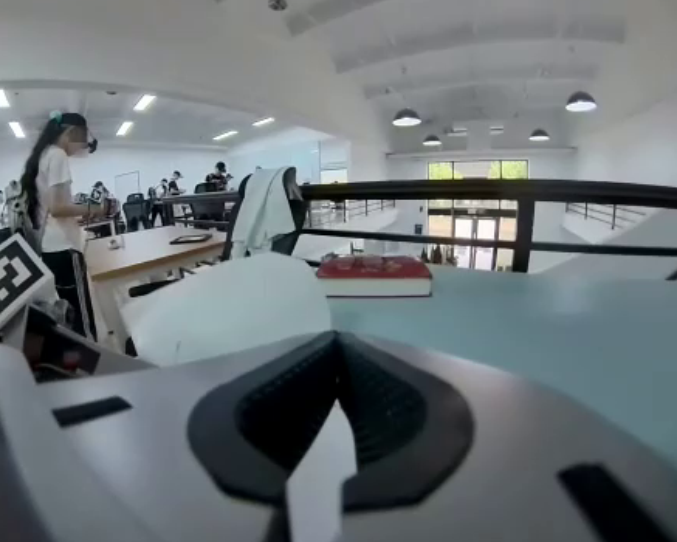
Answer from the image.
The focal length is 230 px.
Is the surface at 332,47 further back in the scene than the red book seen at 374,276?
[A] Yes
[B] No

A

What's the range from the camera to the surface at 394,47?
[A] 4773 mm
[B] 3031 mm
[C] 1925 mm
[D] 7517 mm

B

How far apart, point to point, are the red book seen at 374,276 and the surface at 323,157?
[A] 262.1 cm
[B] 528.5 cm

B

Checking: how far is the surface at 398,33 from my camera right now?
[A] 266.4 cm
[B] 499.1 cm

A

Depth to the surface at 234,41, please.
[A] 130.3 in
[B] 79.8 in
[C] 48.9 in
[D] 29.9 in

B

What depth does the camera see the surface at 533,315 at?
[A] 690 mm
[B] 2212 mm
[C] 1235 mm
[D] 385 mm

D

